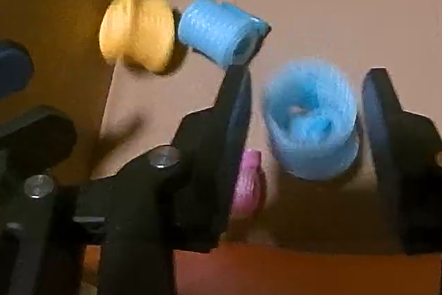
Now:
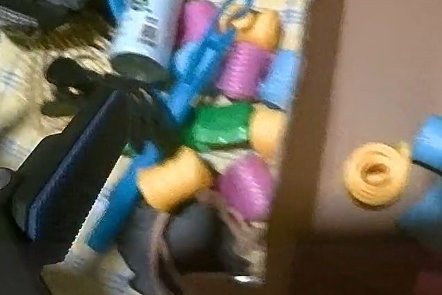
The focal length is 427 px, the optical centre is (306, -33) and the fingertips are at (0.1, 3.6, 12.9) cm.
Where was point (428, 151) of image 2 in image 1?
[190, 30]
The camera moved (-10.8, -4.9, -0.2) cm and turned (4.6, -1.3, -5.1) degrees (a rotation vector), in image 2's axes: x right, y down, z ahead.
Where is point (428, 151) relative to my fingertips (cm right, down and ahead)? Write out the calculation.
Same point in image 1: (190, 30)
Lens distortion: significant, but it mostly cancels in the depth
Corrected for the turn = (190, 30) rotated by (-4.6, 1.3, 5.1) degrees = (192, 55)
Shift in x = 192 − 428 = -236 px
Pixels from centre = 192 − 306 = -114 px
Depth = (focal length × move right − pixels from centre × move ahead) / shift = (427 × (-10.8) − (-114) × (-0.2)) / (-236) = (-4611.6 − 22.8) / (-236) = -4634.4 / (-236) = 19.6 cm
Right of the camera ≈ 6.2 cm
Down from the camera ≈ 9.3 cm
Offset = (right, down, depth) − fingertips = (6.2, 9.3, 19.6) − (0.1, 3.6, 12.9) = (6.1, 5.7, 6.7) cm
Is that point where the fingertips would close? no
